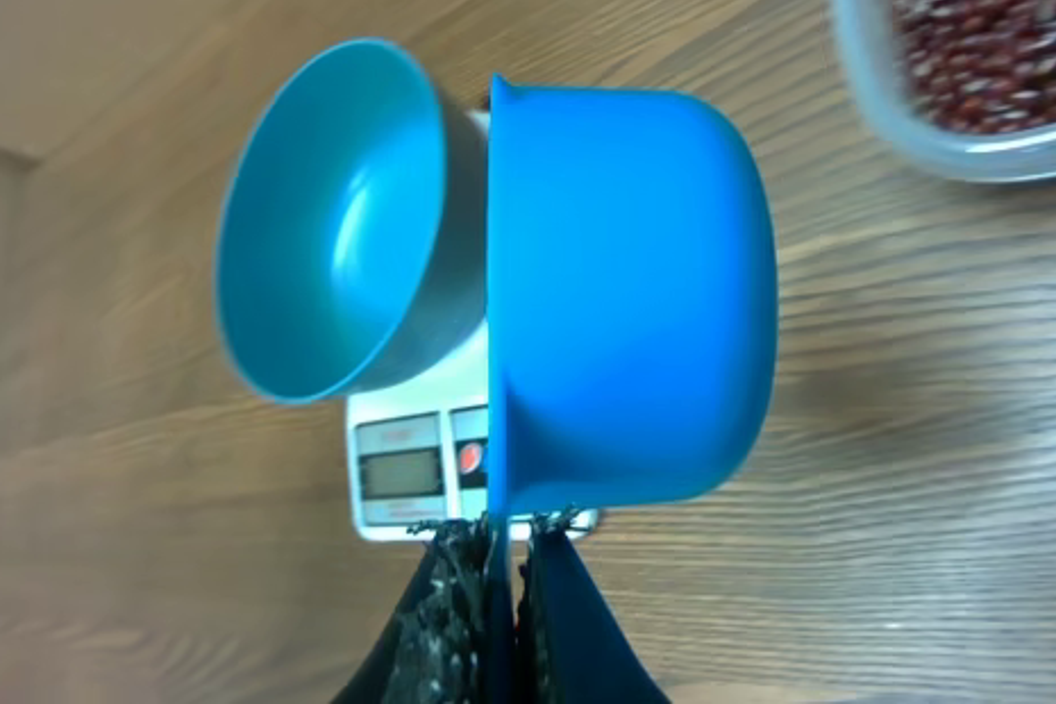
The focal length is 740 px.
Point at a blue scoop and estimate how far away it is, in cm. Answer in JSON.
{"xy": [632, 253], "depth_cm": 9.0}
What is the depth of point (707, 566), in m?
0.291
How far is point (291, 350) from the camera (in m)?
0.369
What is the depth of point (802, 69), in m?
0.308
